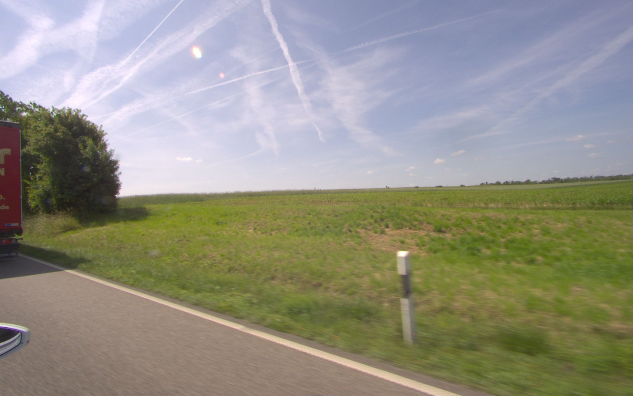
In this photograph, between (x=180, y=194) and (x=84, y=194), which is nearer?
(x=84, y=194)

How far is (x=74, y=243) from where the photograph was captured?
12.9 meters

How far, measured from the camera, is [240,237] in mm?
12767

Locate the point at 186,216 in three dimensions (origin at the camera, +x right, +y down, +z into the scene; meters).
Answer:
(-7.42, 0.69, 18.45)

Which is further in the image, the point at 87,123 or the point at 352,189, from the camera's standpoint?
the point at 352,189

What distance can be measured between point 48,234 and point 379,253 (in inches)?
678

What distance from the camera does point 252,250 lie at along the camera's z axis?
9910 mm

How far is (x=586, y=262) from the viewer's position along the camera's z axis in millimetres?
8793

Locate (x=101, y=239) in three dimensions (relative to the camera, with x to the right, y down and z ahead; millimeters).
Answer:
(-8807, 1390, 13243)

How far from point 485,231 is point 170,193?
41418 mm

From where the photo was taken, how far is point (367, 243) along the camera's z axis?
11.6 meters

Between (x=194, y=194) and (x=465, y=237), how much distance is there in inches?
1600

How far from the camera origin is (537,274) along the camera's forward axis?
278 inches

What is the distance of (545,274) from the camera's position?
7.22 m

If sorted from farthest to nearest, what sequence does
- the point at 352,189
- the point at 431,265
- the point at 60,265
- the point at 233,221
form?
the point at 352,189
the point at 233,221
the point at 60,265
the point at 431,265

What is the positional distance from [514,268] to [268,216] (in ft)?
39.6

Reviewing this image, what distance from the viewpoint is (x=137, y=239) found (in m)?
12.6

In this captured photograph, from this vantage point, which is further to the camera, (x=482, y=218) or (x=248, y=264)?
(x=482, y=218)

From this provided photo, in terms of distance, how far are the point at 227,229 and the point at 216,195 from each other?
1292 inches

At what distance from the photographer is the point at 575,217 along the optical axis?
1482 centimetres

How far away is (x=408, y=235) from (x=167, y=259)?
937 cm

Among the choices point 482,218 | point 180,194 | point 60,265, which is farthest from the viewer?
point 180,194

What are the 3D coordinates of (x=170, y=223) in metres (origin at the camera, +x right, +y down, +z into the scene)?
(-7.55, 0.94, 16.66)
